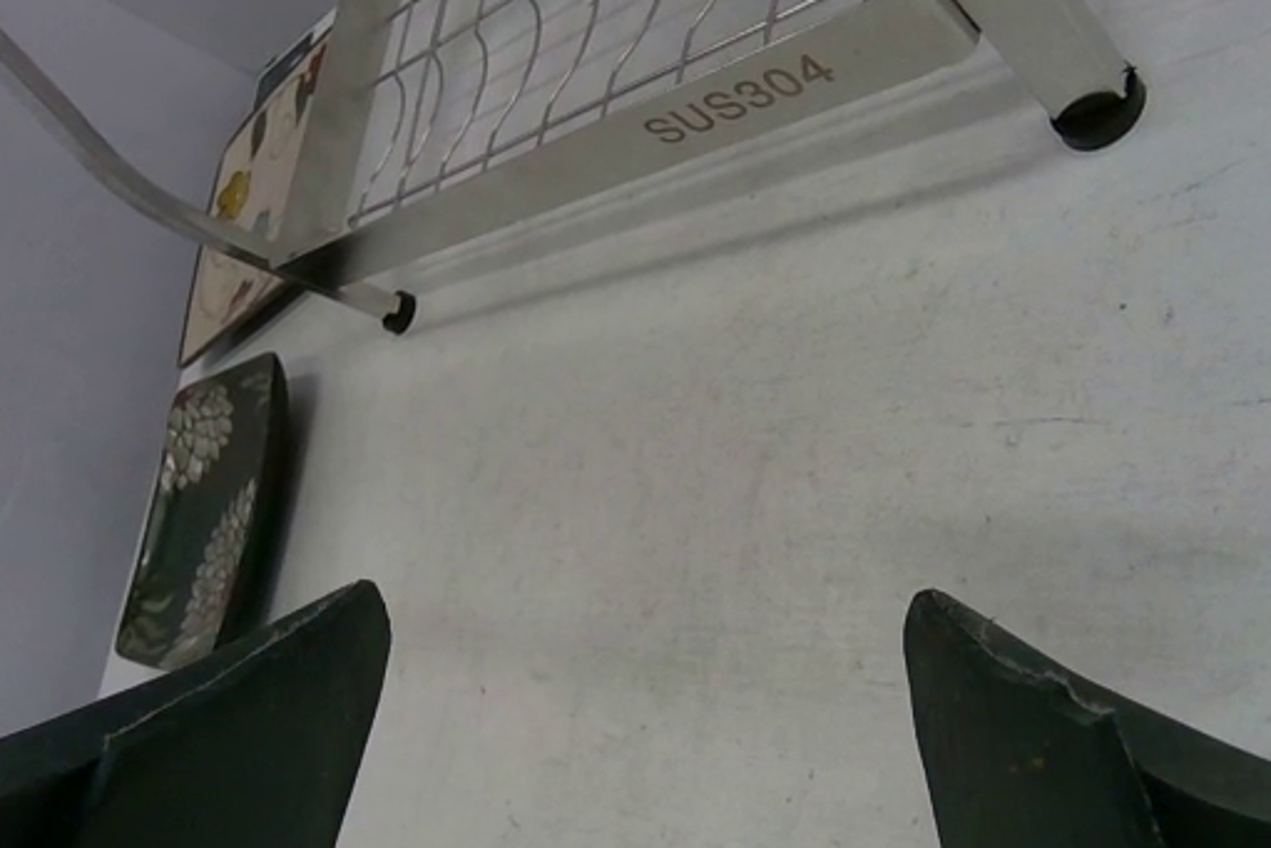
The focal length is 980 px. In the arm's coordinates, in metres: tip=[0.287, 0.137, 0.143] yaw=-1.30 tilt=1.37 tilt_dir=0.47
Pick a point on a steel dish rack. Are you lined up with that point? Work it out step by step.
Steel dish rack: at (538, 53)
Spot straight below the gripper: (1032, 725)
Gap right in the image ≈ -0.206 m
Gap up in the image ≈ 0.361 m
Image right, in the arm's axes = (cos(yaw), sin(yaw)) = (cos(-1.30), sin(-1.30)) = (0.267, -0.964)
Image up, in the arm's axes = (-sin(yaw), cos(yaw)) = (0.964, 0.267)
Move = gap right · image right + gap up · image up = -0.206 · (0.267, -0.964) + 0.361 · (0.964, 0.267) = (0.293, 0.295) m
Goal = tip + move = (0.287, 0.137) + (0.293, 0.295) = (0.580, 0.432) m
Distance to move = √(0.293² + 0.295²) = 0.416 m
Lined up (within 0.02 m)? 0.416 ≥ 0.02, so no
